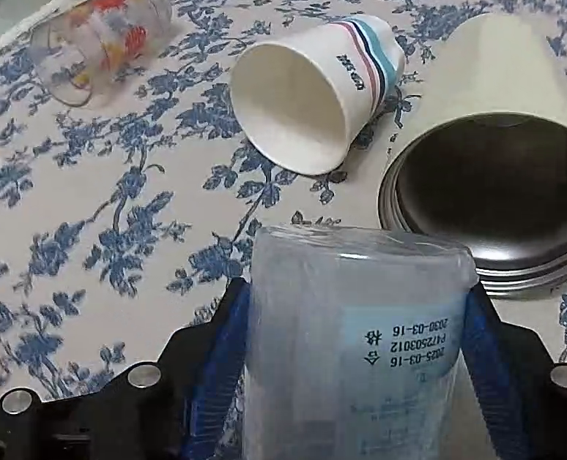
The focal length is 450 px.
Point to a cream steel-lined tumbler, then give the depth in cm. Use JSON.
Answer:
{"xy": [504, 153], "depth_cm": 15.9}

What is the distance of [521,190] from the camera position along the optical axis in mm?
172

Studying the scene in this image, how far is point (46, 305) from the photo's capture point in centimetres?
19.4

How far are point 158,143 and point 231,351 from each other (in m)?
0.185

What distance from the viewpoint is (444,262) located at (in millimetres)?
90

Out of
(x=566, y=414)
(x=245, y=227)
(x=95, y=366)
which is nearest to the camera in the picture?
(x=566, y=414)

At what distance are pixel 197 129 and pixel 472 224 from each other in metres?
0.166

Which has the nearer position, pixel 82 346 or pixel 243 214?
pixel 82 346

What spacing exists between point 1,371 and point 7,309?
1.27 inches

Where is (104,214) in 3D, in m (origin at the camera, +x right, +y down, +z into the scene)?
(-0.095, -0.006, 0.226)

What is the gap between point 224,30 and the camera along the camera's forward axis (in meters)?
0.337

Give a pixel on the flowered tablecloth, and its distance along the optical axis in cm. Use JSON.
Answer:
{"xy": [64, 197], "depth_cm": 23.6}

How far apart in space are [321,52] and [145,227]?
119 millimetres

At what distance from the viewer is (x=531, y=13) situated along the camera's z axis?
1.118ft

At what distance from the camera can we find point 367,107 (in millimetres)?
207

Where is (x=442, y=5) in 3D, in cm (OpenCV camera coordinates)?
(13.8, -20.1, 35.0)

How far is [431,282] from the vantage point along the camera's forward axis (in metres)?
0.089

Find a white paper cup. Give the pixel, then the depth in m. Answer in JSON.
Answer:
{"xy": [313, 102], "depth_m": 0.204}

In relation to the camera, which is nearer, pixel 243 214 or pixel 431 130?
pixel 431 130

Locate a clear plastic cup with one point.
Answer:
[350,387]

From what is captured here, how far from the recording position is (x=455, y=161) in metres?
0.165
